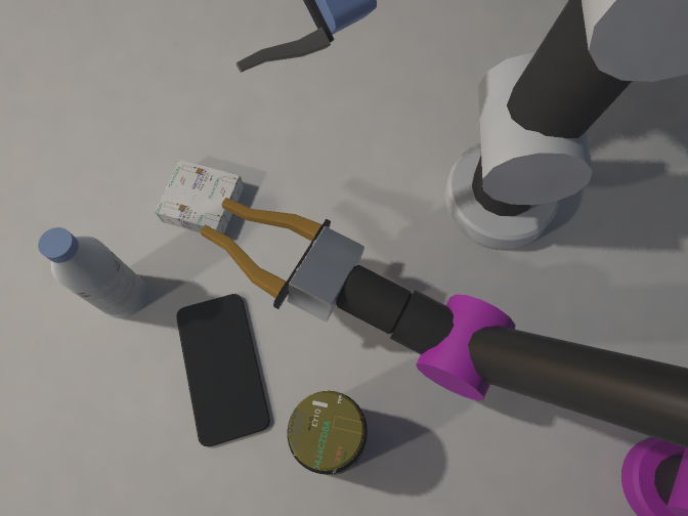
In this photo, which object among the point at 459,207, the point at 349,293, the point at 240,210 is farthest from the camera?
the point at 459,207

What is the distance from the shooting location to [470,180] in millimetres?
677

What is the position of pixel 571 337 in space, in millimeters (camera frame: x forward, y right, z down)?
(639, 262, 91)

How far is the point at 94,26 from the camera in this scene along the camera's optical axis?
824 millimetres

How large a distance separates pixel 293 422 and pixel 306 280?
129 millimetres

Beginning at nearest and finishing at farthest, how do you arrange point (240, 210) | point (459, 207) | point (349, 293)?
point (349, 293)
point (240, 210)
point (459, 207)

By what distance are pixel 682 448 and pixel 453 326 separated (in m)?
0.275

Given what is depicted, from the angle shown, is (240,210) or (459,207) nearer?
(240,210)

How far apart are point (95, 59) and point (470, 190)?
0.548 m

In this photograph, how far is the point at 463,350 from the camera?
512 millimetres

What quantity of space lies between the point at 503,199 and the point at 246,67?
0.954 ft

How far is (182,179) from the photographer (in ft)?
2.283

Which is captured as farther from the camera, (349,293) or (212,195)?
(212,195)

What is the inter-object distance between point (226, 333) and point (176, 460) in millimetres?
141

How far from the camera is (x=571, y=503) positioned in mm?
576

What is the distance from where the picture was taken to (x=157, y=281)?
67.9cm

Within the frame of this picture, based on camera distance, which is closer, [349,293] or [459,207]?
[349,293]

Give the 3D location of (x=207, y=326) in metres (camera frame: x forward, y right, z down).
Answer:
(0.648, -0.154, 0.077)

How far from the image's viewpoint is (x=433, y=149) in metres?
0.735

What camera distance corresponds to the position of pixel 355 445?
19.68 inches

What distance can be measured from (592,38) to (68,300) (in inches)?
23.83

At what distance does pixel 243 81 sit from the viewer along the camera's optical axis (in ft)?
2.566

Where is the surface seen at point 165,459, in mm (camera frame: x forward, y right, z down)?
(605, -188, 212)
